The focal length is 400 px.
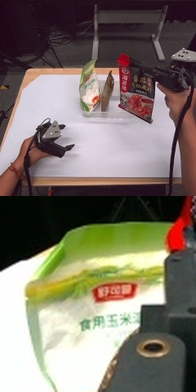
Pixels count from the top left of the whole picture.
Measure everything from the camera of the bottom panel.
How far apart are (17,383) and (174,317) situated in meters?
0.428

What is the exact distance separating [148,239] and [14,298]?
1.024 ft

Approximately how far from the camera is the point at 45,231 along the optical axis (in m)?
1.588

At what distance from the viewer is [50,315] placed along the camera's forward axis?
0.348m

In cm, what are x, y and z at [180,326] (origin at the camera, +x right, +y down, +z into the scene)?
(1.6, 0.6, 7.7)

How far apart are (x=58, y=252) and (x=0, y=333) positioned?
271mm

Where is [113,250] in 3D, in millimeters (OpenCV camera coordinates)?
(14, -37, 339)

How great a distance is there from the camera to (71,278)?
0.337 m

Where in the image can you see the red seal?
(180, 226)

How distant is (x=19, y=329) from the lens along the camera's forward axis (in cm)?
55.2

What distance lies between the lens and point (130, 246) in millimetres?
341

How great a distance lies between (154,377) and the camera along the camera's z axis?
62mm

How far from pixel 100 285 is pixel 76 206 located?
1315 millimetres

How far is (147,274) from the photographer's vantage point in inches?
14.03

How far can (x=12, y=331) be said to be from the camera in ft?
1.803
